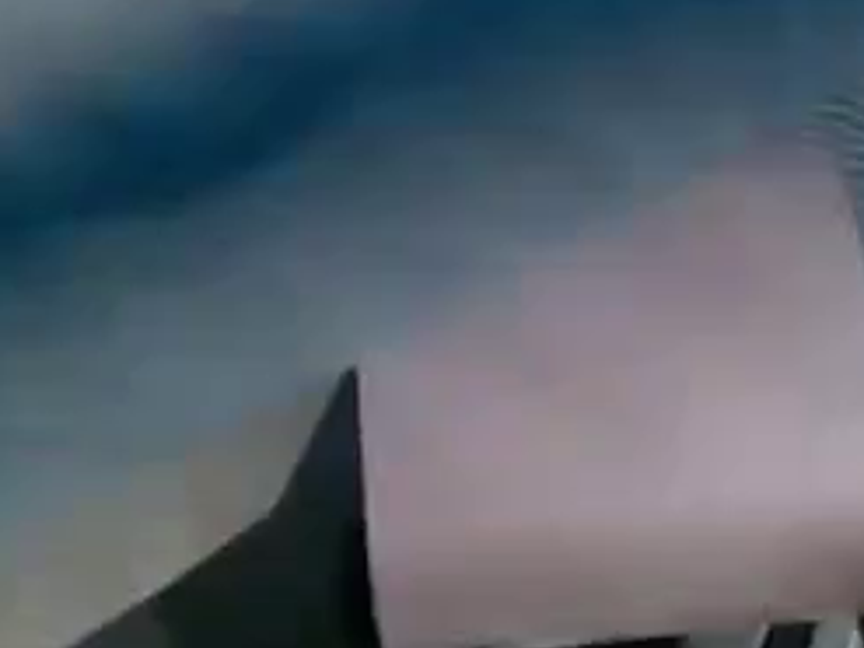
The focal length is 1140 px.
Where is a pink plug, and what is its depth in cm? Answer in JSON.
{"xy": [631, 415], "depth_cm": 9.8}
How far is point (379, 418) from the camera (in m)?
0.100
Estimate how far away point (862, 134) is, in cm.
13.0
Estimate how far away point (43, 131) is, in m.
0.152
